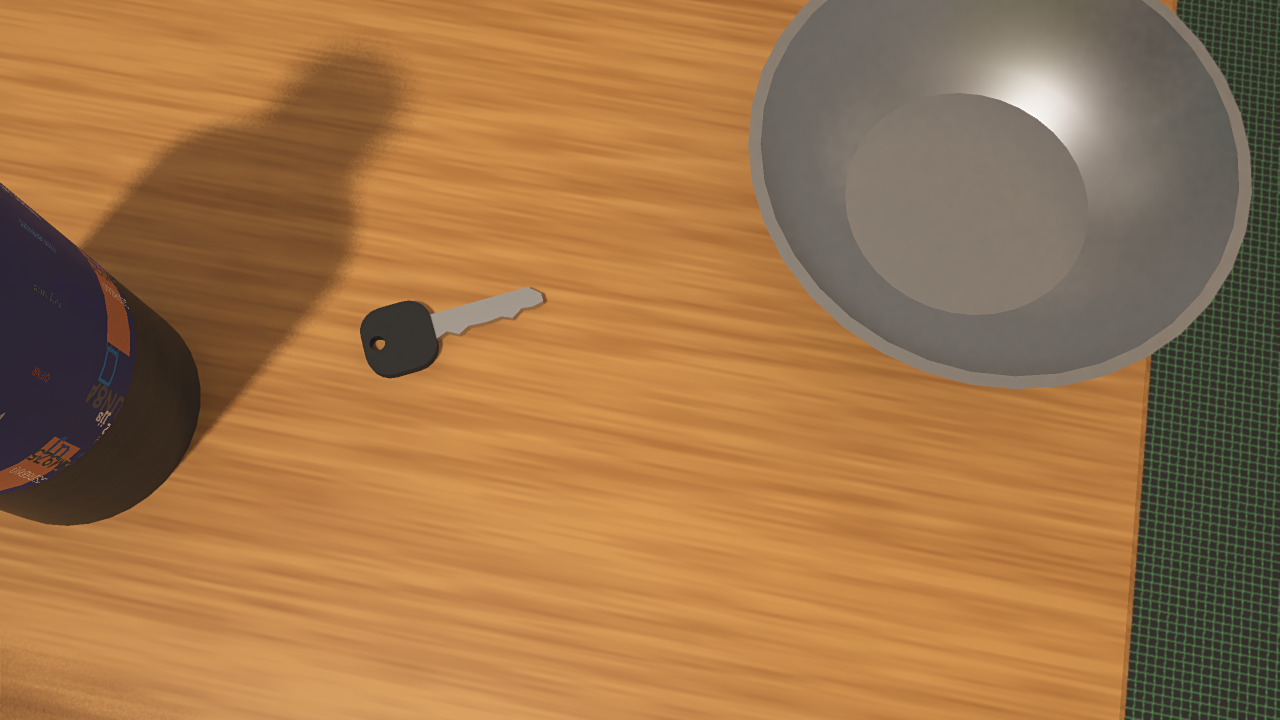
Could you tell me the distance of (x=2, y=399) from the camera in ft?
0.722

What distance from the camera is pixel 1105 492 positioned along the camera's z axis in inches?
11.50

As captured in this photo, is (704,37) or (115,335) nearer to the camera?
(115,335)

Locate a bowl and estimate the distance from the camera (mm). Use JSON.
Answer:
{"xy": [1001, 180], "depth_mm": 313}

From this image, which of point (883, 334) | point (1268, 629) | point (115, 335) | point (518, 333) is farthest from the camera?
point (1268, 629)

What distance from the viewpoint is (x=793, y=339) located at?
304mm

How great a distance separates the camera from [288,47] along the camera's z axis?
13.02 inches

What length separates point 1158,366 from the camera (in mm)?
1186

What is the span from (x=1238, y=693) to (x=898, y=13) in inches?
39.61

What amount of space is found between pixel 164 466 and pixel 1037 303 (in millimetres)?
223

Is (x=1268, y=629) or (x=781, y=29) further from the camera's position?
(x=1268, y=629)

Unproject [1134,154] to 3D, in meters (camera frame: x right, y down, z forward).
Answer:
(0.128, -0.053, 0.305)

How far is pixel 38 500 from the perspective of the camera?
0.264 meters

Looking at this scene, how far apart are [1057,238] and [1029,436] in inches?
2.11

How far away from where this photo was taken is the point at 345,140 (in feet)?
1.057

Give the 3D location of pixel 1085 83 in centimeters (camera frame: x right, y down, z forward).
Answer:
(11.8, -7.3, 31.1)

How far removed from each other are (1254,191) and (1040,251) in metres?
1.092

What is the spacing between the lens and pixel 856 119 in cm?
31.5
